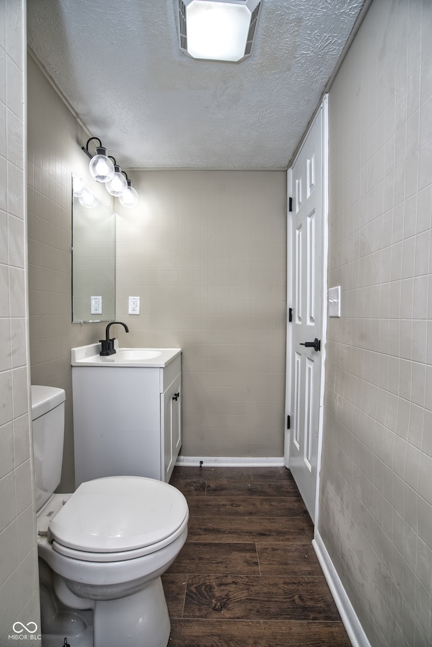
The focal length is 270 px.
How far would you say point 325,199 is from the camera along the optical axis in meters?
1.29

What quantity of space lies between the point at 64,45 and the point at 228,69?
68 centimetres

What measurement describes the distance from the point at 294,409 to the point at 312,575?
2.81ft

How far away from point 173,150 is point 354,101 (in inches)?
45.7

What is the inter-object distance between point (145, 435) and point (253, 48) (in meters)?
1.85

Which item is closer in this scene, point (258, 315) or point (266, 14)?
point (266, 14)

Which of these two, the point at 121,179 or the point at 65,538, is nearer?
the point at 65,538

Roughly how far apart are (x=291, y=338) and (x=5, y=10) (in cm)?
187

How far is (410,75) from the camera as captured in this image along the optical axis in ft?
2.31

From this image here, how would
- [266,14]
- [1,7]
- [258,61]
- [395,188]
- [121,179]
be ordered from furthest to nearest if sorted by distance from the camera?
[121,179] > [258,61] > [266,14] > [395,188] > [1,7]

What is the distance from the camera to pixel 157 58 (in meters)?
1.15

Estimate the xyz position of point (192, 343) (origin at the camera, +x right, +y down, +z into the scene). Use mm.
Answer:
(-182, 151, 2047)

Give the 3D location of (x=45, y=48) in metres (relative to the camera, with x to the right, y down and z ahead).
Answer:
(-0.71, -1.15, 1.12)

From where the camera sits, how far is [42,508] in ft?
3.16

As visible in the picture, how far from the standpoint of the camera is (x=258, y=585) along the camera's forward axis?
3.71 ft

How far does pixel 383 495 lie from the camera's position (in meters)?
0.81

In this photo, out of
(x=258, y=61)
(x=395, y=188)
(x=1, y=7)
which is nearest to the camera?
(x=1, y=7)

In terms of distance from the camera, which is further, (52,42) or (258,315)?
(258,315)

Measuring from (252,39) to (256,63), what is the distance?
11 centimetres

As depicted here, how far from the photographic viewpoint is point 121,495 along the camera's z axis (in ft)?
3.24

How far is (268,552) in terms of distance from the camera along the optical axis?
129 centimetres

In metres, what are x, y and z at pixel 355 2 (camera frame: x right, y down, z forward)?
(0.48, -1.11, 0.93)

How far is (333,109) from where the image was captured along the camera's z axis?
48.3 inches
